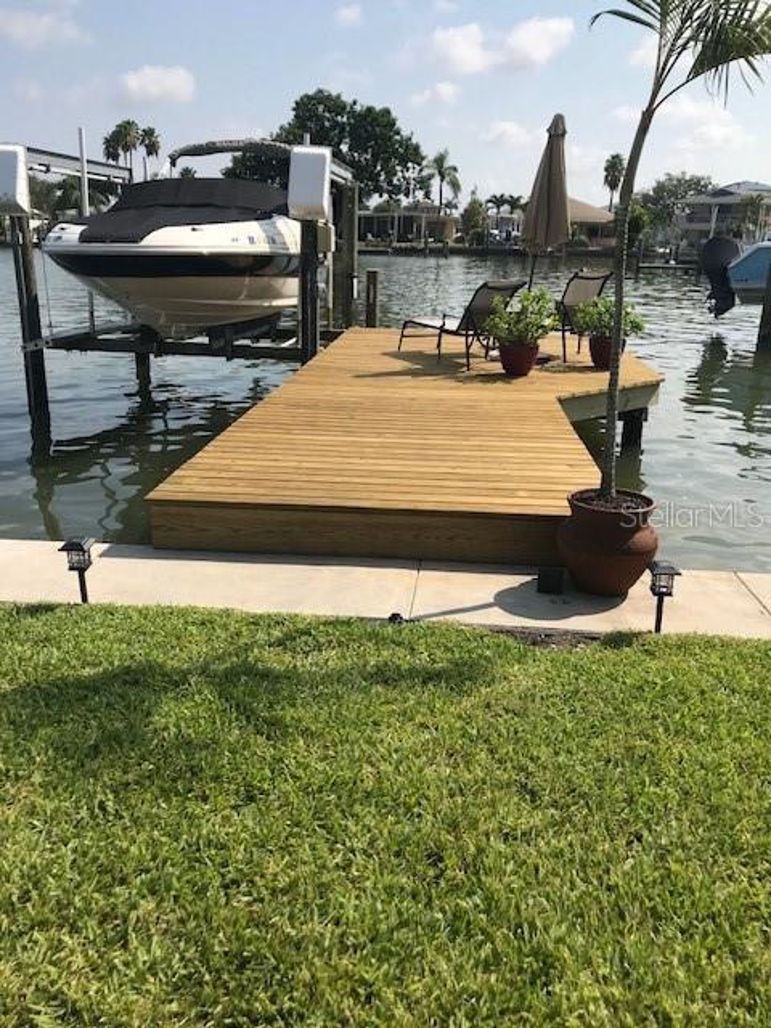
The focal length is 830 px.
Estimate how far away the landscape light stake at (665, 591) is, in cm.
351.6
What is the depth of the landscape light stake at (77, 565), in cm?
373.2
